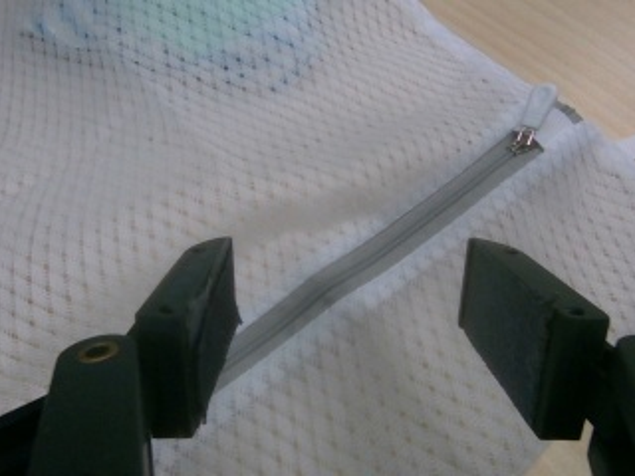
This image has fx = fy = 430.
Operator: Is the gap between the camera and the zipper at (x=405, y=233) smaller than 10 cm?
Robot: No
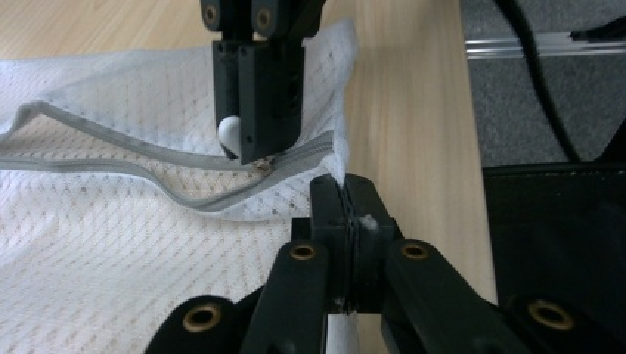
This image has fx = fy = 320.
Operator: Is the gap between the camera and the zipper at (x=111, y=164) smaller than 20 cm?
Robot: Yes
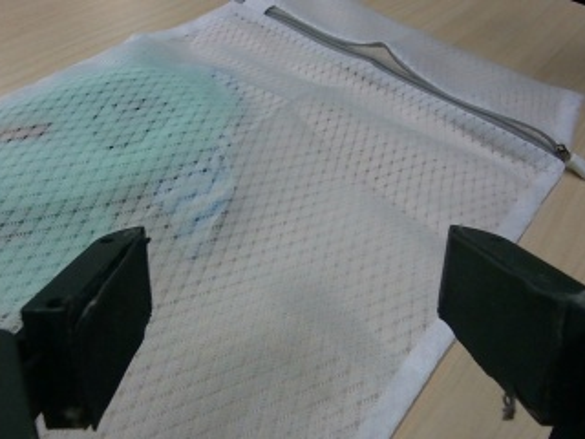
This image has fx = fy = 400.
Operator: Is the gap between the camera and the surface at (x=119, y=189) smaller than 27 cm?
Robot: Yes
